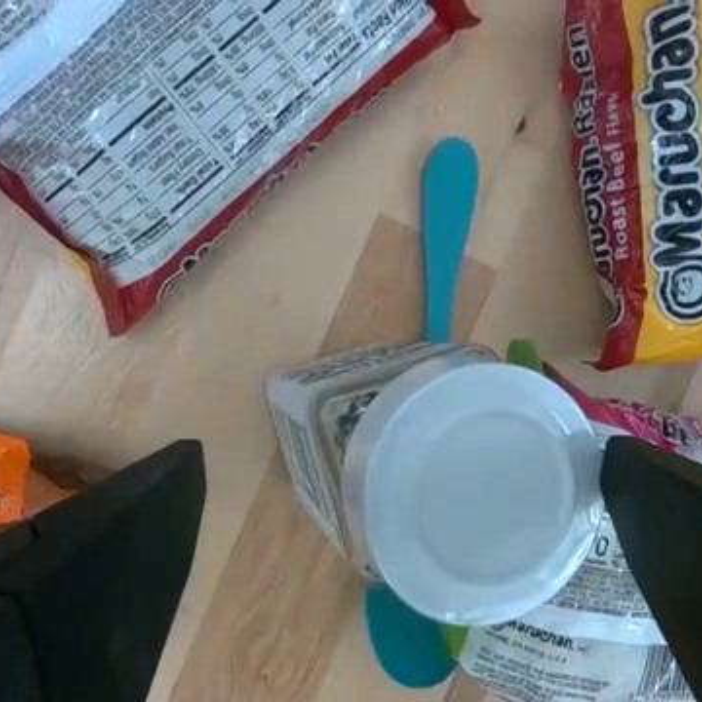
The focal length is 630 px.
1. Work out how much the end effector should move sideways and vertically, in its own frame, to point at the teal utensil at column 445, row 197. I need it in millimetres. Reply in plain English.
The in-plane displacement from the gripper axis to the teal utensil at column 445, row 197 amounts to 19 millimetres to the right and 33 millimetres up.
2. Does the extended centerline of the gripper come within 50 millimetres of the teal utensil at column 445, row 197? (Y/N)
Y.
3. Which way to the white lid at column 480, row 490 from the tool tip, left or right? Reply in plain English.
The white lid at column 480, row 490 is positioned to the gripper's right.
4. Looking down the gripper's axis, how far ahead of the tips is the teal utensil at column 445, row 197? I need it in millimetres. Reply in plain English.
In the gripper's forward direction, the gap from the tips to the teal utensil at column 445, row 197 measures 122 millimetres.
